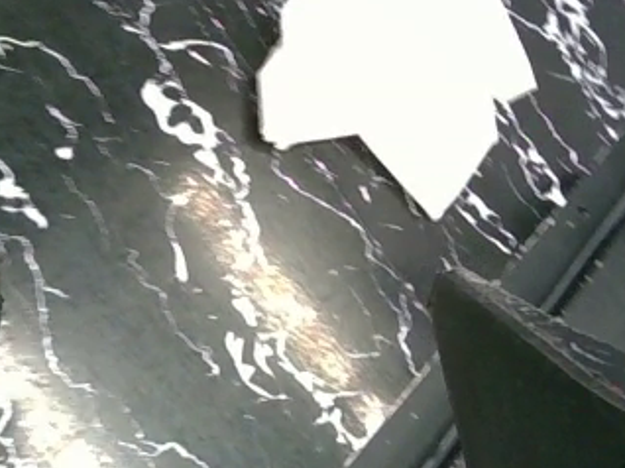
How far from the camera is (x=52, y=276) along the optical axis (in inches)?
12.52

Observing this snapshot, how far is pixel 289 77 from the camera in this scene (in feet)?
1.334

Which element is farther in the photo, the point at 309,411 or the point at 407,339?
the point at 407,339

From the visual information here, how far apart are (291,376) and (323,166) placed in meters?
0.112

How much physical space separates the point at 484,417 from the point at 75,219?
9.61 inches

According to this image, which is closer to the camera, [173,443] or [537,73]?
[173,443]

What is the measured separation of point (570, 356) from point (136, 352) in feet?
0.838

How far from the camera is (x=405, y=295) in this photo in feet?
1.369

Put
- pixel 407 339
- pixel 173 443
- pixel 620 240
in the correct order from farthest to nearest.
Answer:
pixel 620 240, pixel 407 339, pixel 173 443

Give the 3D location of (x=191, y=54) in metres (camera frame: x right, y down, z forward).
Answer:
(-0.062, -0.092, 0.381)

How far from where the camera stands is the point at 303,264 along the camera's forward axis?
15.24 inches

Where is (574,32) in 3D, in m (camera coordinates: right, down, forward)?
(0.185, -0.144, 0.556)

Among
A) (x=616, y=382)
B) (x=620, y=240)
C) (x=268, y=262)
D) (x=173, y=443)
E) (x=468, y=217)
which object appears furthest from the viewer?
(x=620, y=240)

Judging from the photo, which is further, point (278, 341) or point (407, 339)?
point (407, 339)

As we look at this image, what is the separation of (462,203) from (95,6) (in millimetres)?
234

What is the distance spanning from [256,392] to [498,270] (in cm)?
17.4

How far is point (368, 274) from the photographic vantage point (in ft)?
1.337

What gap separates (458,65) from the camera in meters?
0.473

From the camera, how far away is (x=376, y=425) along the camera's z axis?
387 millimetres

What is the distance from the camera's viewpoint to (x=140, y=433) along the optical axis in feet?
1.061

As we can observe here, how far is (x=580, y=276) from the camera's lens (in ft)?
1.644

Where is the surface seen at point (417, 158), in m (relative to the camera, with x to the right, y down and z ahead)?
(0.059, -0.044, 0.445)

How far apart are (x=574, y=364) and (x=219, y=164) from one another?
0.952 ft
